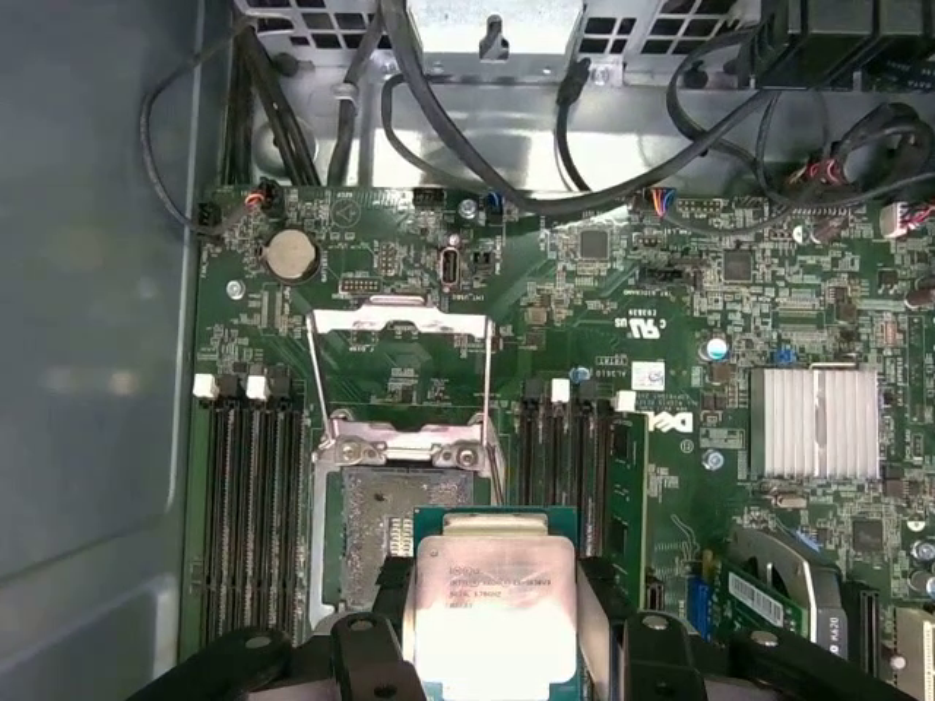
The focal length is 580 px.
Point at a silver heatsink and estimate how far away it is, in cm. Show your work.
Pixel: (813, 416)
Endpoints: (751, 424), (877, 424)
Size in pixels = 877 - 751 = 126 px
True size ≈ 4.6 cm
Distance = focal length × true size / size in pixels = 580 × 4.6 / 126 = 21.2 cm
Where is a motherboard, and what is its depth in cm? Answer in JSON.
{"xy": [716, 395], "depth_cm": 23.0}
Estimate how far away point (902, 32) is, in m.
0.162
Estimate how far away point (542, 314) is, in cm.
23.2
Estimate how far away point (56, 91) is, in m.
0.158
